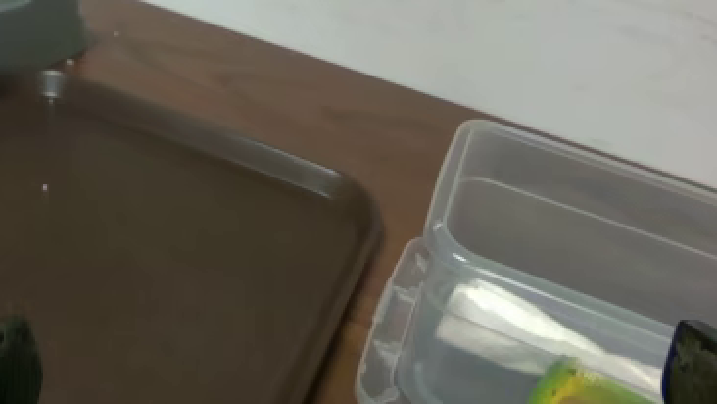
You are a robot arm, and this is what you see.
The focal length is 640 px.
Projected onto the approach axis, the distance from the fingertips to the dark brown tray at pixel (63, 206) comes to 9.6 inches.
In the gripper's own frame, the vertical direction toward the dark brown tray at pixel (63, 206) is down.
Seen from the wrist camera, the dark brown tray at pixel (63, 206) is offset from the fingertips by 6.4 inches to the left.
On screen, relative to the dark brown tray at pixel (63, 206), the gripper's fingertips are lower.
